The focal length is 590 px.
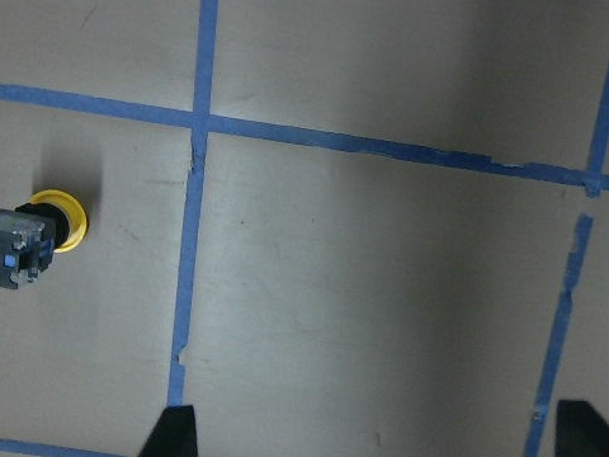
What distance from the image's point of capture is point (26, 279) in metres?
0.319

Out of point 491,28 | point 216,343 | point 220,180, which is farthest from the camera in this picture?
point 216,343

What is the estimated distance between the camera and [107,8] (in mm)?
333

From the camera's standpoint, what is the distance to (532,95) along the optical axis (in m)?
0.333

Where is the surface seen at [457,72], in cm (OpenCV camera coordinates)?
(8.8, -9.0, 33.2)

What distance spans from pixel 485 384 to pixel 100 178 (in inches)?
10.86

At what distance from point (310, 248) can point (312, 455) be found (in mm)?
146

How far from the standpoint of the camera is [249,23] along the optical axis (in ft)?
1.086

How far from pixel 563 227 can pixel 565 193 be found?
21 millimetres

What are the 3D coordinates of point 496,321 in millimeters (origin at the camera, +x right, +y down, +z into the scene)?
(122, 59, 371)

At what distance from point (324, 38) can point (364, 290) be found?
0.155 m

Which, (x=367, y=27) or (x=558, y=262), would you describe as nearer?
(x=367, y=27)

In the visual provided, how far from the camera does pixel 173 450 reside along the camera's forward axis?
0.425ft

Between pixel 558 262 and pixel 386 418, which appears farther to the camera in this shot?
pixel 386 418

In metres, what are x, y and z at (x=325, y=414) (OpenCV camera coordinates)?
(0.014, 0.123, 0.395)

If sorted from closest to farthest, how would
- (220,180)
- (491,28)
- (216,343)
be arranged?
(491,28), (220,180), (216,343)

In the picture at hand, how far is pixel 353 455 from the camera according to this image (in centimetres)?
40.2

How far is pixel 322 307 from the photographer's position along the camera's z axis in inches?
14.77

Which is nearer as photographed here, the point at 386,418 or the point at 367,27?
the point at 367,27

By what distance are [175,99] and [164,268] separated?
0.105 m

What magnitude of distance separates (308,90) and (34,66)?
16.0cm

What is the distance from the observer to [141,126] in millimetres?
351

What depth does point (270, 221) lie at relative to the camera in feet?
1.187
